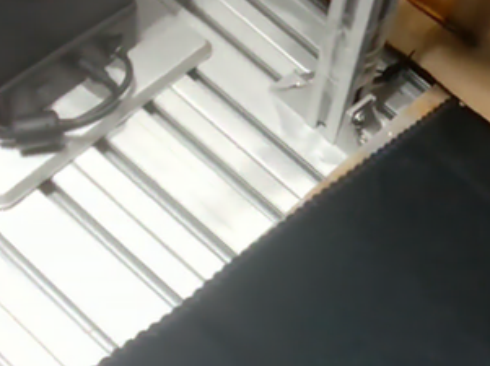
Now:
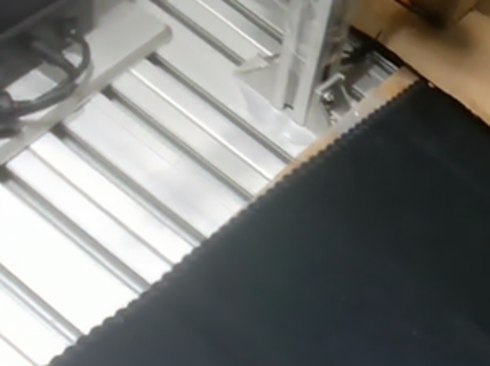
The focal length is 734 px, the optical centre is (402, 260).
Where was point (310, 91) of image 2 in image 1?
[342, 112]
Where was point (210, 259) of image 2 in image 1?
[240, 275]
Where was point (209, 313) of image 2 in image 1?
[236, 329]
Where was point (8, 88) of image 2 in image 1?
[55, 105]
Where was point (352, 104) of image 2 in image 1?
[383, 123]
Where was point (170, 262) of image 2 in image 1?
[202, 278]
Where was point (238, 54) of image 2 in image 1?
[275, 70]
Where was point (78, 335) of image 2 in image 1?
[114, 347]
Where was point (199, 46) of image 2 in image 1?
[238, 61]
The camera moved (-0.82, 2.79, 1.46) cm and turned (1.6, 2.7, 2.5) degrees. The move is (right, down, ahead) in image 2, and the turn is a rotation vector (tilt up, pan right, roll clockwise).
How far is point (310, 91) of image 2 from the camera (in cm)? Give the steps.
In image 1: (342, 112)
Lens distortion: small
Without the rotation = (342, 112) rotated by (-1.6, -2.7, -2.5) degrees = (301, 136)
Disparity in y = 136 - 91 = 45 px
Pixels from centre = 136 - 260 = -124 px
Depth = (focal length * move down - pixels from centre * move ahead) / disparity = (734 * 2.79 - (-124) * 1.46) / 45 = (2047.86 - (-181.04)) / 45 = 2228.9 / 45 = 49.5 cm
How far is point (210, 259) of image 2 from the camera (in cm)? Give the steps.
In image 1: (240, 275)
Lens distortion: small
Without the rotation = (240, 275) rotated by (-1.6, -2.7, -2.5) degrees = (204, 304)
Disparity in y = 304 - 259 = 45 px
Pixels from centre = 304 - 260 = 44 px
Depth = (focal length * move down - pixels from centre * move ahead) / disparity = (734 * 2.79 - 44 * 1.46) / 45 = (2047.86 - 64.24) / 45 = 1983.62 / 45 = 44.1 cm
